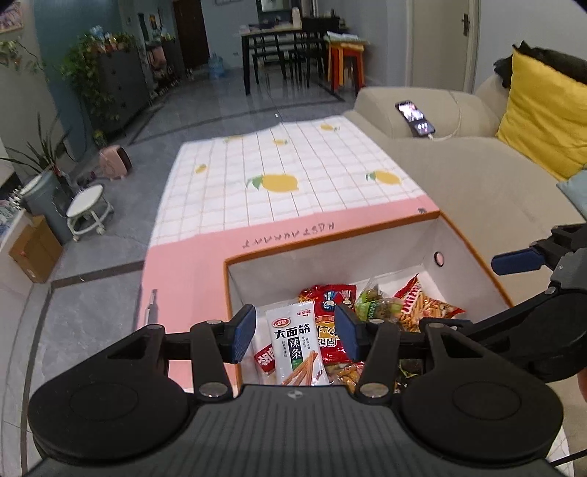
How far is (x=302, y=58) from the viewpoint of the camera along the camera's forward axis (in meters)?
3.102

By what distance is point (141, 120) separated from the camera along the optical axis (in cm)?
261.6

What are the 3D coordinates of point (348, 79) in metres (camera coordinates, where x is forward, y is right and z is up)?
(2.399, 0.551, 1.691)

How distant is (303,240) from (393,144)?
59.6 centimetres

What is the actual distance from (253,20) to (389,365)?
5.076 m

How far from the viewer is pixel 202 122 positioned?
7.226 feet

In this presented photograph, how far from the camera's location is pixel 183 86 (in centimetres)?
376.4

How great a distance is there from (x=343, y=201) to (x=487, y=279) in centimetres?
33.6

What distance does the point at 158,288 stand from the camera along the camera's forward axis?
424mm

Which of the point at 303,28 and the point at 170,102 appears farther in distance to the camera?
the point at 170,102

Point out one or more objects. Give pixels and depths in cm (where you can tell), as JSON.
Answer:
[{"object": "yellow cushion", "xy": [543, 121]}, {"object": "dark dining table", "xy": [246, 64], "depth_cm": 256.3}]

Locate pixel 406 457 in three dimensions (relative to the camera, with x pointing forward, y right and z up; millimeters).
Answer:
(37, 21, -41)

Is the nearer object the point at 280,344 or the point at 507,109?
the point at 280,344

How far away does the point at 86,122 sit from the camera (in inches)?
75.40

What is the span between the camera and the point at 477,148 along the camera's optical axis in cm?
70.3

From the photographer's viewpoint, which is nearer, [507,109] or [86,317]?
[507,109]

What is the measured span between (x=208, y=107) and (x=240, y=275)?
2820 millimetres

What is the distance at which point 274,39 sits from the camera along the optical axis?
276.8 cm
